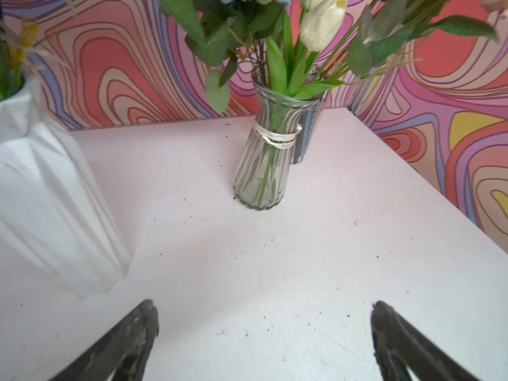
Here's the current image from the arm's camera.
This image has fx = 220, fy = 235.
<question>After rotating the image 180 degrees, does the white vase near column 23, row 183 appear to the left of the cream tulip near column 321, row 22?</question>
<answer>no</answer>
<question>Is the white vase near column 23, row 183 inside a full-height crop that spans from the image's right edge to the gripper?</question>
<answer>no</answer>
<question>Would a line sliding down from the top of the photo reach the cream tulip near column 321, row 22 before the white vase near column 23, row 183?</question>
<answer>yes</answer>
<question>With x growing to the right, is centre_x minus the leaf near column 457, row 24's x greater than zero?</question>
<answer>no</answer>
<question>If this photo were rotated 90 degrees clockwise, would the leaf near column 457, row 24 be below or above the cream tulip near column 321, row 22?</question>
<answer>below</answer>
